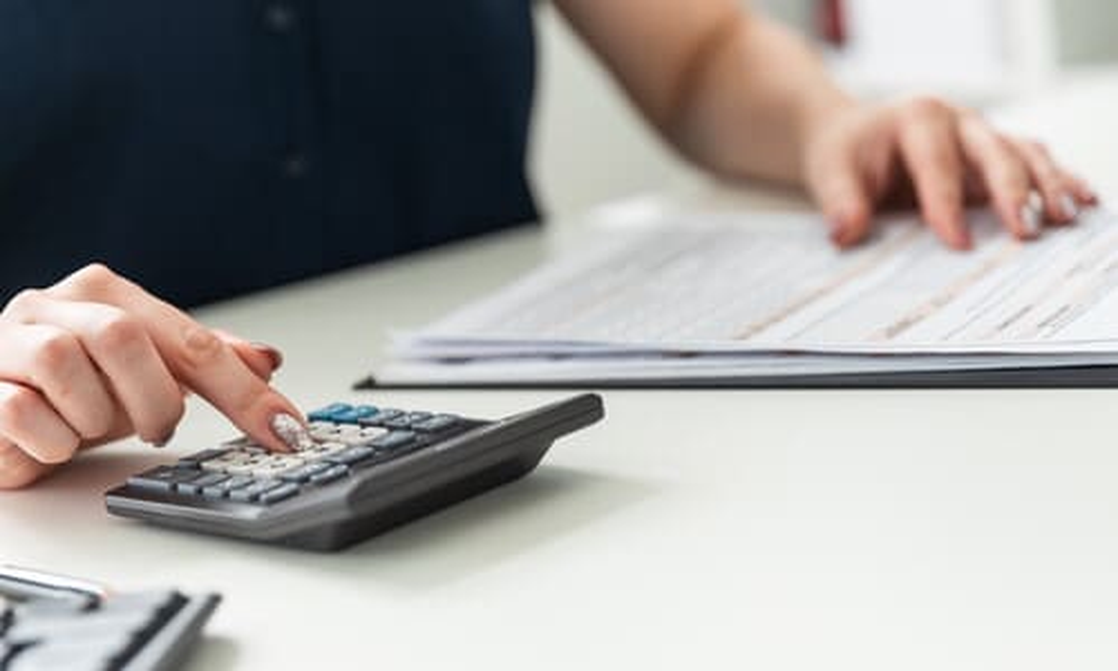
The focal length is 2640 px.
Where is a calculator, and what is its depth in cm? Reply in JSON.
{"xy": [347, 475], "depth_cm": 93.2}
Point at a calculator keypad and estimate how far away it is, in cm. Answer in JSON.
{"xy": [311, 461], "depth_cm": 95.4}
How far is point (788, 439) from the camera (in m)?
1.02
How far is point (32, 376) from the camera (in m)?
1.01
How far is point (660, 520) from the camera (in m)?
0.94
